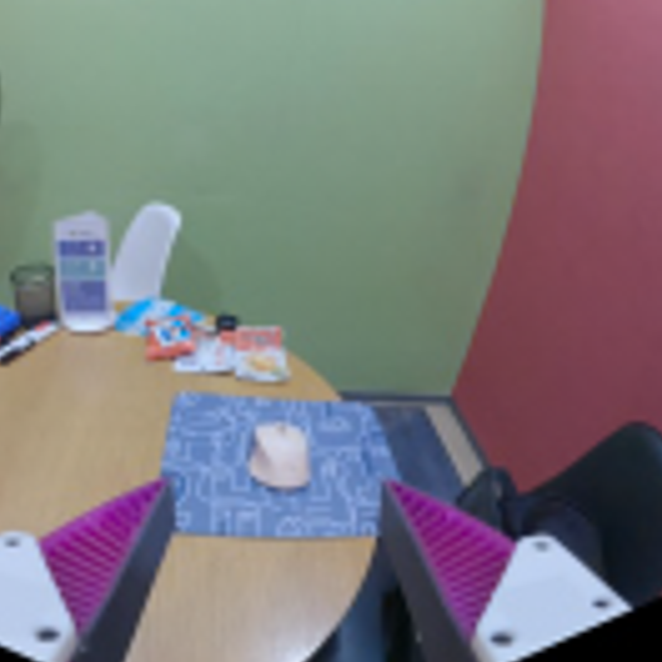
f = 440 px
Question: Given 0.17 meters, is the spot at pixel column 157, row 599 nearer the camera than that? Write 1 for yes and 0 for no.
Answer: 0

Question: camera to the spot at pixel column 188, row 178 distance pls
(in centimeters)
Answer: The depth is 134.2 centimeters.

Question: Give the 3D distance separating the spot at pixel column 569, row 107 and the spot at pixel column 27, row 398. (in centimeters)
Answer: Somewhere around 170.9 centimeters.

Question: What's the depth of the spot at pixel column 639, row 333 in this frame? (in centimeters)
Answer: The camera is 99.4 centimeters from the spot at pixel column 639, row 333.

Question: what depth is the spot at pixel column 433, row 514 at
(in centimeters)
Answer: Depth: 12.8 centimeters.

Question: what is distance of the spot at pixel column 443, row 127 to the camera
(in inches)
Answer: The camera is 55.7 inches from the spot at pixel column 443, row 127.

